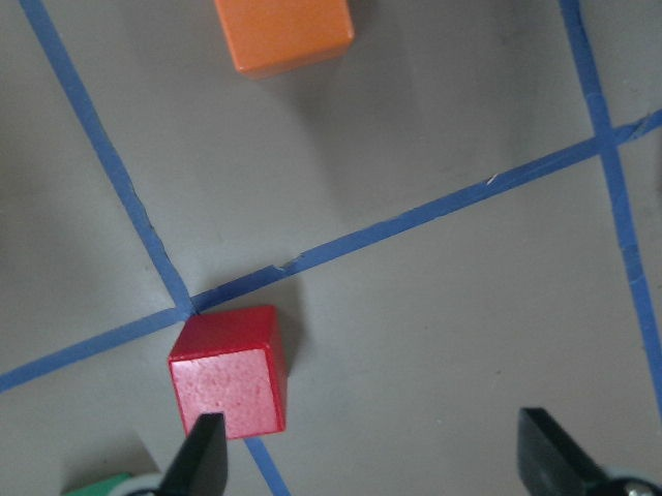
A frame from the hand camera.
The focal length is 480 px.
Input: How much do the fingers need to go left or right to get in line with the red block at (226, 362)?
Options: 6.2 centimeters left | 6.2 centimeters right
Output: 6.2 centimeters left
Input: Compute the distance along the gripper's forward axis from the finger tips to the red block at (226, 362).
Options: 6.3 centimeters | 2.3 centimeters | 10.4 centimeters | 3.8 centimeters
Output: 6.3 centimeters
